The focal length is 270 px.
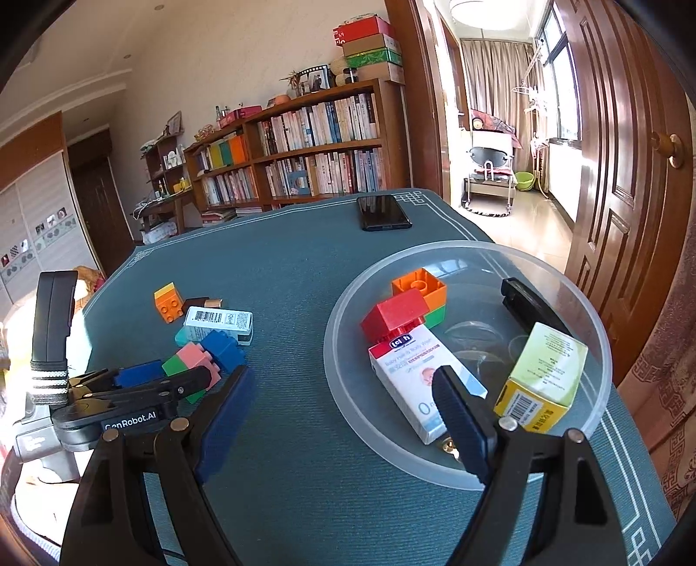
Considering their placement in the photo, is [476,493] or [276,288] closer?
[476,493]

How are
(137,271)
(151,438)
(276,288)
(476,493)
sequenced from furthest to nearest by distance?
(137,271) → (276,288) → (476,493) → (151,438)

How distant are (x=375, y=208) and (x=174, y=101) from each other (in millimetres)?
2550

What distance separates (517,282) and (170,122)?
2737mm

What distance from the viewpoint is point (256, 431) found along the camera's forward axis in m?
0.167

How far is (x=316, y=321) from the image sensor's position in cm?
25.1

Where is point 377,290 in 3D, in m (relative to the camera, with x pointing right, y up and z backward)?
(0.030, 0.007, -0.235)

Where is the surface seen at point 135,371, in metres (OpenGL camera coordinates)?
(-0.190, -0.067, -0.184)

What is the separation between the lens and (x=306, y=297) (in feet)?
0.926

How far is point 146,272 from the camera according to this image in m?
0.440

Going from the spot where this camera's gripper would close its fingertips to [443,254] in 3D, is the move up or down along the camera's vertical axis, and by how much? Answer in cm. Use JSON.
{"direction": "up", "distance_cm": 7.9}

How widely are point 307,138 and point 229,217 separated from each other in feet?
2.732

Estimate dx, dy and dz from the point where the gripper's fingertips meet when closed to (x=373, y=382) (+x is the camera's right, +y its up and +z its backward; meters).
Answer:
(0.020, -0.023, -0.053)

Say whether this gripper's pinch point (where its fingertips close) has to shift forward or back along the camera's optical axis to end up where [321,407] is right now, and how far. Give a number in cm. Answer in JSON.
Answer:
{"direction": "forward", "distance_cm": 5.0}

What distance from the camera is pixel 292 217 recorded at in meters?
0.512

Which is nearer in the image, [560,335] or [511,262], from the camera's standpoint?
[560,335]

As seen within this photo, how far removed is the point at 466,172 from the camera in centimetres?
255.3

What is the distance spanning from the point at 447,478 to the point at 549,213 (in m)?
3.526

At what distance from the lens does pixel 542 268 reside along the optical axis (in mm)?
197

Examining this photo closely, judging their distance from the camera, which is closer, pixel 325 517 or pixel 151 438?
pixel 151 438

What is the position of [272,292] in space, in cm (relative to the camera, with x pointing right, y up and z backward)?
(-8.0, 0.6, -30.0)

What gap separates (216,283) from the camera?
1.120 ft

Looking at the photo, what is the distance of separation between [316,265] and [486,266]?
0.200 metres

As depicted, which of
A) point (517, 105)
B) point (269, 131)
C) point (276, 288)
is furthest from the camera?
point (517, 105)

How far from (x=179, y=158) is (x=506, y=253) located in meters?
2.549

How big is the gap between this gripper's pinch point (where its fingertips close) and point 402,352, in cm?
5.8

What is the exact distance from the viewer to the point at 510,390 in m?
0.125
